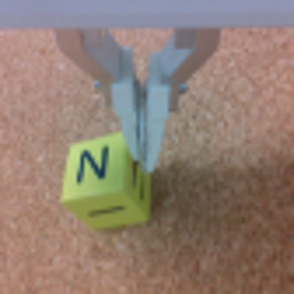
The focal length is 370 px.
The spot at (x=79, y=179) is 0.03m above the table.
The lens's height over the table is 0.17m.
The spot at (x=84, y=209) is 0.02m above the table.
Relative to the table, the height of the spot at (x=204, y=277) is 0.00m.
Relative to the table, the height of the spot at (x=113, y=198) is 0.03m.
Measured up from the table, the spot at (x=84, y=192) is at 0.03m.
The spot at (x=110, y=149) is 0.03m above the table.
